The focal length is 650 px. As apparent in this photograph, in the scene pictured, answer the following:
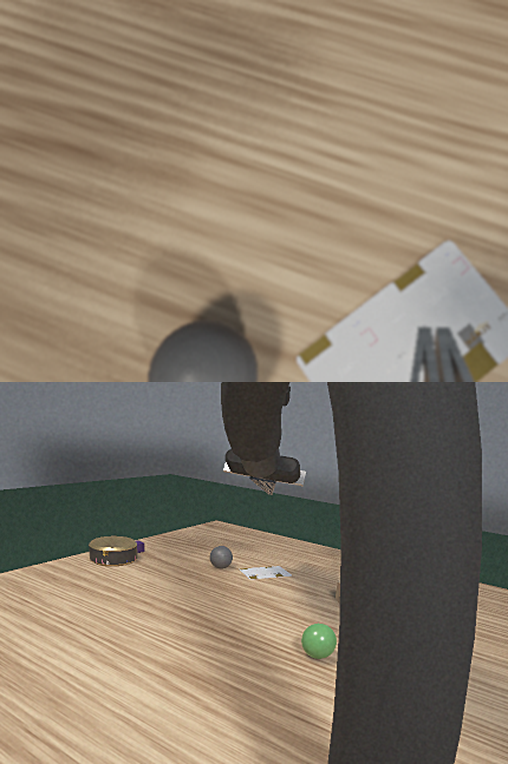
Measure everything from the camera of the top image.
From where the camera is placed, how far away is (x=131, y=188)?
1.076 ft

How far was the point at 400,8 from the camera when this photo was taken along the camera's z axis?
0.333m

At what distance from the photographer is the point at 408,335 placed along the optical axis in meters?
0.280

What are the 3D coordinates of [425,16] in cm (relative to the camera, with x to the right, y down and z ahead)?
(9.0, -9.1, 32.9)

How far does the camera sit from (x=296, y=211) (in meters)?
0.308

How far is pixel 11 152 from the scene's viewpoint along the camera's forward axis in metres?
0.346

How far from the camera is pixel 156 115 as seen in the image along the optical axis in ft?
1.111

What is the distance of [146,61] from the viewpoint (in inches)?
13.78

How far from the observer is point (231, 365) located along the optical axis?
0.255m

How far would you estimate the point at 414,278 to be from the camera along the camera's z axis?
0.287m
